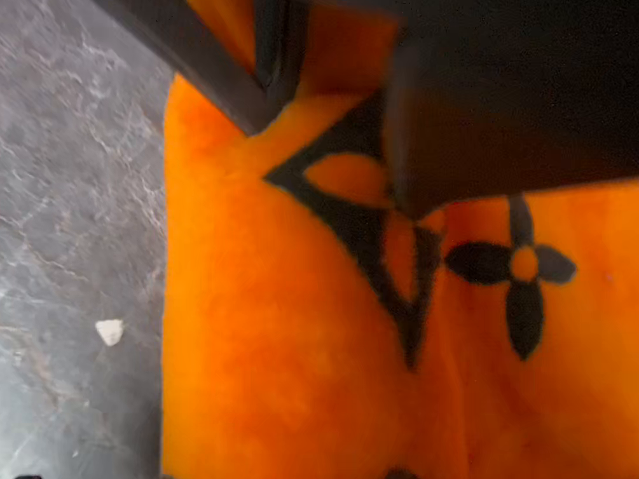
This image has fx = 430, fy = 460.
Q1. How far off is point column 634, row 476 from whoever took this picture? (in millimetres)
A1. Around 175 millimetres.

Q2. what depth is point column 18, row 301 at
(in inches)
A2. Around 4.7 inches.

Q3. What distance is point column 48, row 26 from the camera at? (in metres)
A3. Around 0.136 metres.

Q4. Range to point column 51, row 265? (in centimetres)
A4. Around 12.5 centimetres.

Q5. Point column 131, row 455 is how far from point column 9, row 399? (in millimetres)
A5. Around 43 millimetres.

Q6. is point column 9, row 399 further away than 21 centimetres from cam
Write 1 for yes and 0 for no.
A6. 0

